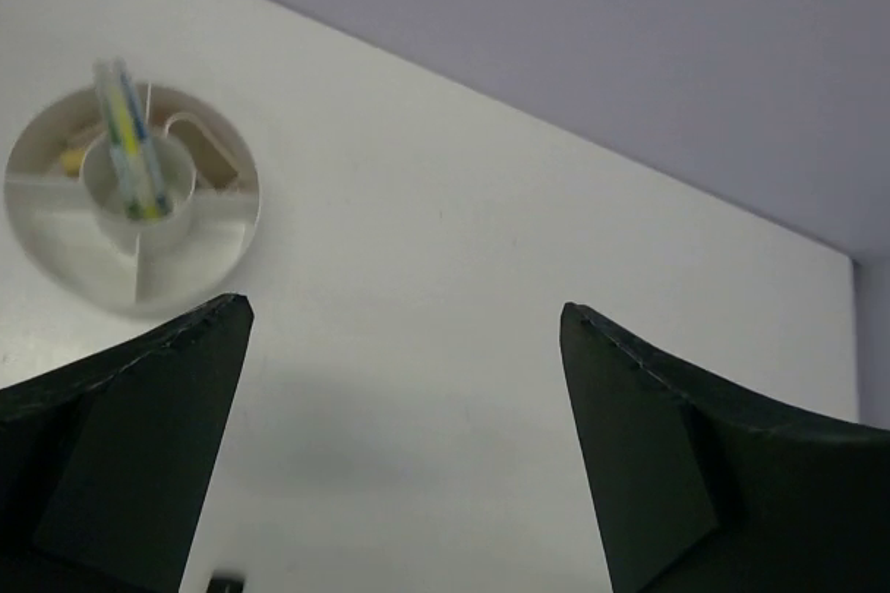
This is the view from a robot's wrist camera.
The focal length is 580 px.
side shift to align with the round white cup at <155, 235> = left 6.3 in
